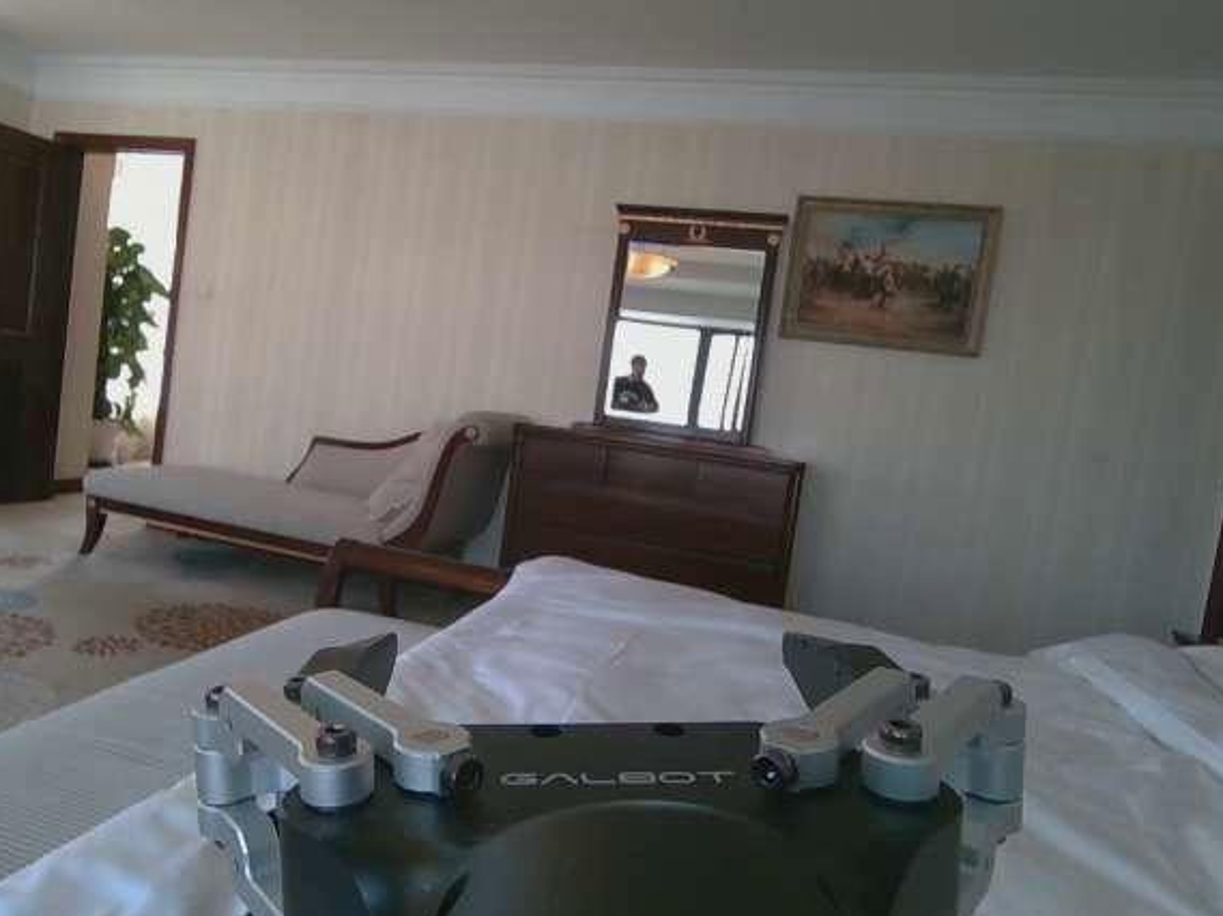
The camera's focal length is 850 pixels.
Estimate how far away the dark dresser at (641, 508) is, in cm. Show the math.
Physical size ≈ 112.1 cm
Endpoints: (510, 489), (793, 531)
Apparent size = √((793 − 510)² + (531 − 489)²) = 286 px
Distance from the camera = focal length × physical size / apparent size = 850 × 112.1 / 286 = 333.2 cm
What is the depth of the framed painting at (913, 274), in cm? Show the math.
Physical size ≈ 78.2 cm
Endpoints: (789, 261), (988, 282)
Apparent size = √((988 − 789)² + (282 − 261)²) = 200 px
Distance from the camera = focal length × physical size / apparent size = 850 × 78.2 / 200 = 332.4 cm
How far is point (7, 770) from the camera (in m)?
1.058
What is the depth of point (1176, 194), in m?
3.197
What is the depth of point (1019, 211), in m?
3.347
